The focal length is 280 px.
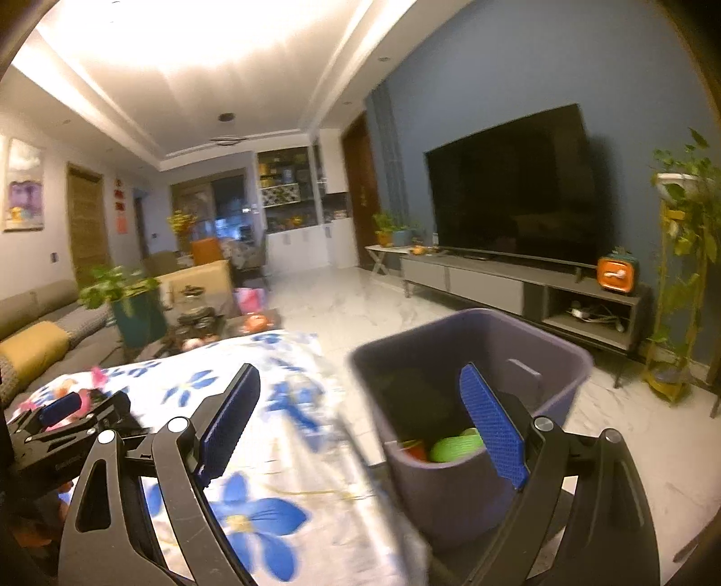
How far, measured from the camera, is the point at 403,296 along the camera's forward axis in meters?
2.580

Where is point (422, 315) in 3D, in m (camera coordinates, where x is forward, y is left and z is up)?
(2.059, -0.467, -0.152)

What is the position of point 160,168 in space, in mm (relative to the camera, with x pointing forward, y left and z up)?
(3713, 3614, 2307)

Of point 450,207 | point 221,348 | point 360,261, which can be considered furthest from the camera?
point 360,261

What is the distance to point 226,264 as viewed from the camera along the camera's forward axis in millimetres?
2185

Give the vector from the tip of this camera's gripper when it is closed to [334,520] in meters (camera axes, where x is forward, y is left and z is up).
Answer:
(0.043, 0.022, -0.148)

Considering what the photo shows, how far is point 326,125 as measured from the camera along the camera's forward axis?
3.943m

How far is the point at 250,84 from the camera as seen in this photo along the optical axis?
2430 millimetres

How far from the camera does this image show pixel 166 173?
392.9 centimetres

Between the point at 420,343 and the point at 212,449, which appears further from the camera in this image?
the point at 420,343

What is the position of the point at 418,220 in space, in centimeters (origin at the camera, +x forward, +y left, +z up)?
(278.8, -61.4, 78.3)

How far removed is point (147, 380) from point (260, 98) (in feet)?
12.512

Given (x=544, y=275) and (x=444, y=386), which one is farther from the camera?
(x=544, y=275)

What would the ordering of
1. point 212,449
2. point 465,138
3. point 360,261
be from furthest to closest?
point 360,261
point 465,138
point 212,449

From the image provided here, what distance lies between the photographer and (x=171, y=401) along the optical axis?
29.8 centimetres

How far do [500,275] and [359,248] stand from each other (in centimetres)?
334.9

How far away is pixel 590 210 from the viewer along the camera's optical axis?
0.962 meters

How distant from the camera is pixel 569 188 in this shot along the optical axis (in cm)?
104.1

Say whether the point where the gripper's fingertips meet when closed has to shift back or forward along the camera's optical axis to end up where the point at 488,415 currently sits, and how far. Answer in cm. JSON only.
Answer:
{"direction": "back", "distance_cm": 4.7}

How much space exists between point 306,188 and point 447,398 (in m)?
5.107

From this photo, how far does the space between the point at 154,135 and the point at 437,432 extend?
466.9 cm

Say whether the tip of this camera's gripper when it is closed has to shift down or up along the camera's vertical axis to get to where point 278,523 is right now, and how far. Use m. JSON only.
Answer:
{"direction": "down", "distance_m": 0.140}

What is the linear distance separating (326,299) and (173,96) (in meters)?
3.105

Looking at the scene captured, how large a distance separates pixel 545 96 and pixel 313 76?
107.10 inches

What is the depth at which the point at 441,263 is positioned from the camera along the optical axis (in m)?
1.978

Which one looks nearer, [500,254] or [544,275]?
[544,275]

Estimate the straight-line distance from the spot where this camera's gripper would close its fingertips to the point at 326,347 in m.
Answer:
1.712
